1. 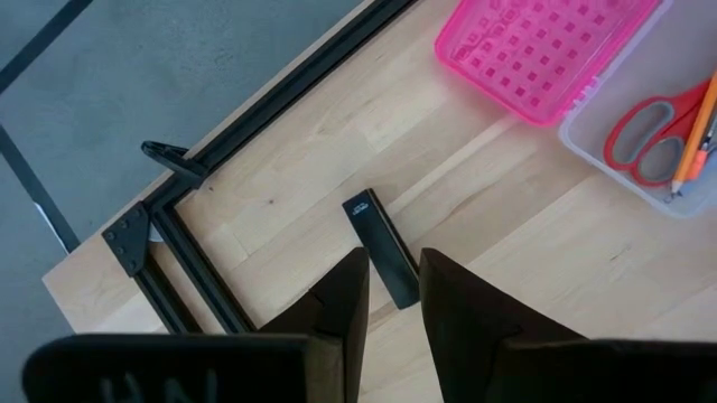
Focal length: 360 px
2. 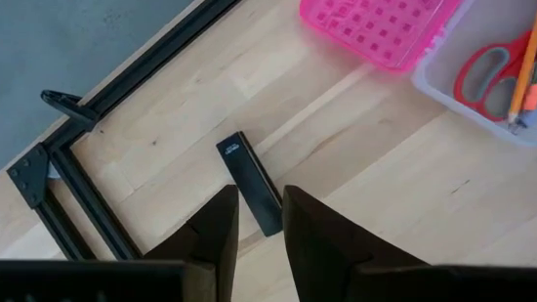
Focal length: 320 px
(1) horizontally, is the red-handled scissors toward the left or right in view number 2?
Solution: Right.
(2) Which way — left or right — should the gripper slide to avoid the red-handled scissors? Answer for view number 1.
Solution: Left.
